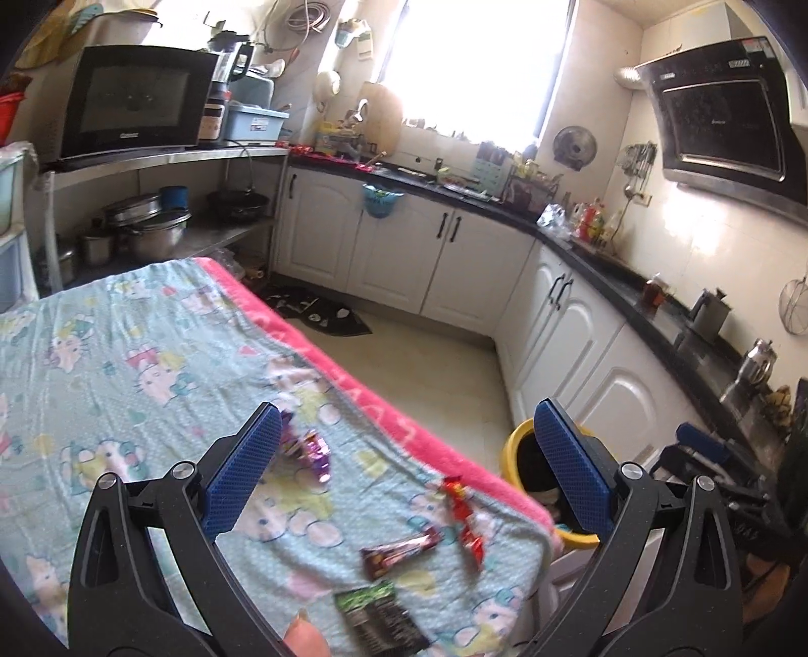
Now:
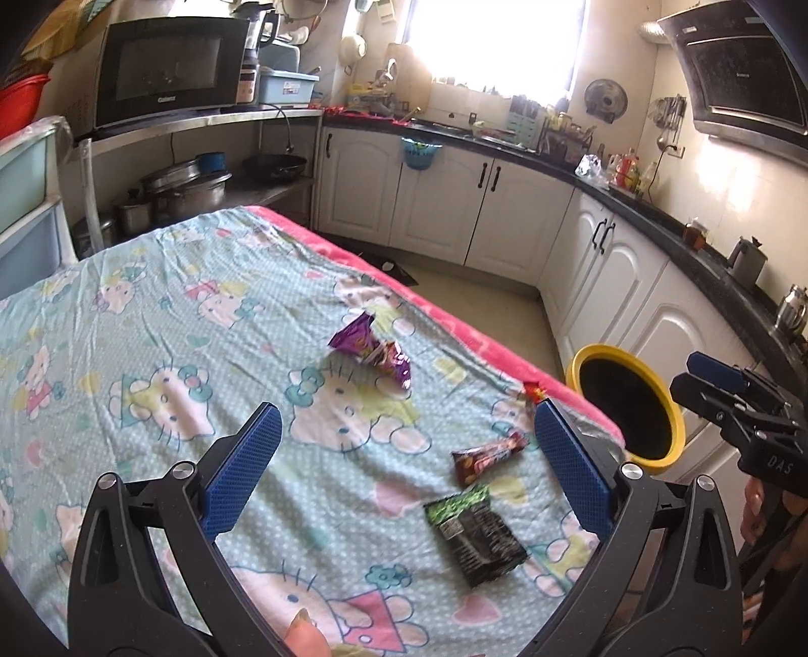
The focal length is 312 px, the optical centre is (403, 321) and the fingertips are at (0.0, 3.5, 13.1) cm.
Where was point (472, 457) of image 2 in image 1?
[382, 554]
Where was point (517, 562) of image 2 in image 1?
[420, 648]
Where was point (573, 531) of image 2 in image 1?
[484, 620]
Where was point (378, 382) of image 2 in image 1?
[298, 475]
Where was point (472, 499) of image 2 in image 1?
[377, 594]
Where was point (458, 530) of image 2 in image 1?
[362, 619]
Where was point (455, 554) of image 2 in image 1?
[361, 638]
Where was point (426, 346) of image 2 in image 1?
[350, 437]
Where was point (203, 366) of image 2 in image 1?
[141, 444]
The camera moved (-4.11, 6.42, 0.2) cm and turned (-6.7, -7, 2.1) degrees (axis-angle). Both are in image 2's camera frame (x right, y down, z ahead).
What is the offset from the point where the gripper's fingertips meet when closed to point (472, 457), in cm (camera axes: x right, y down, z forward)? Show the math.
In image 1: (382, 554)
Lens distortion: too large to triangulate
Estimated depth ≈ 23.5 cm
Right of the camera ≈ 5.7 cm
Down from the camera ≈ 11.1 cm
Offset = (right, down, depth) − fingertips = (5.7, 11.1, 23.5) − (0.0, 3.5, 13.1) = (5.7, 7.6, 10.4) cm
Is that point where the fingertips would close? no
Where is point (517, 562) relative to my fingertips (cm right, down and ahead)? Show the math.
In image 1: (420, 648)
Lens distortion: too large to triangulate
Estimated depth ≈ 16.2 cm
Right of the camera ≈ 8.2 cm
Down from the camera ≈ 17.2 cm
Offset = (right, down, depth) − fingertips = (8.2, 17.2, 16.2) − (0.0, 3.5, 13.1) = (8.2, 13.7, 3.1) cm
Is that point where the fingertips would close? no
